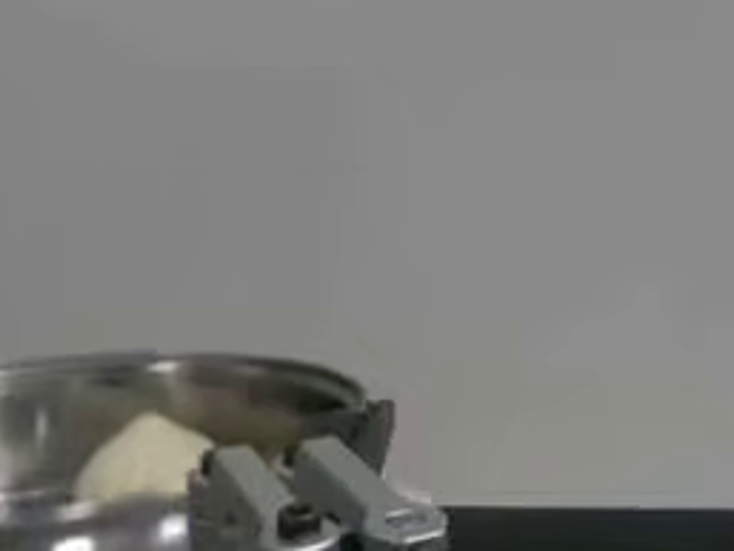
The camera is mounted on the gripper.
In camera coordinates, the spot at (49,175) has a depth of 84.6cm.
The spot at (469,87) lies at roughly 64.3cm from the camera.
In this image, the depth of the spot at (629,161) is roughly 59.1cm.
